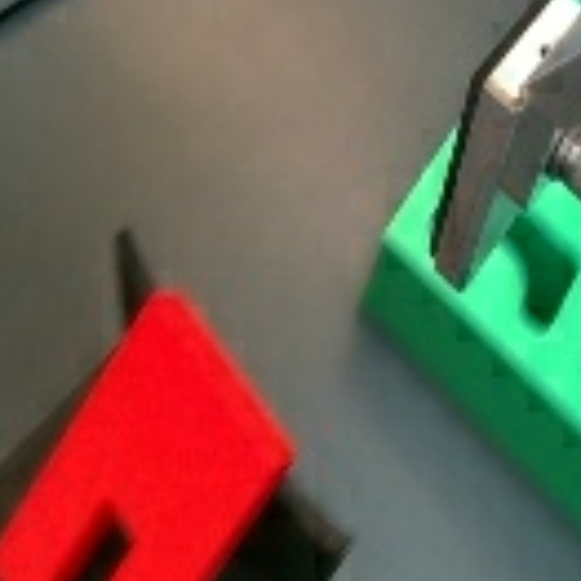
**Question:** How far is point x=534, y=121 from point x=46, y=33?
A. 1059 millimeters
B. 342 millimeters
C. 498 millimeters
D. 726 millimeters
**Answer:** B

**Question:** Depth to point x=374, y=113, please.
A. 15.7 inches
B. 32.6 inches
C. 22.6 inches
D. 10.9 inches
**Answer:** A

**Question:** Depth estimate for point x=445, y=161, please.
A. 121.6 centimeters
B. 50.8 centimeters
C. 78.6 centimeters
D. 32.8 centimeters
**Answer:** D

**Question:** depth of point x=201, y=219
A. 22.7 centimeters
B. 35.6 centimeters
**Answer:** B

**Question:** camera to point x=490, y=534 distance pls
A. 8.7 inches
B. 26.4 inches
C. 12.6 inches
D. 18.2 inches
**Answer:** C

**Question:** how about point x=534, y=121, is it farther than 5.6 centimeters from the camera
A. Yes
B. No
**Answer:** A

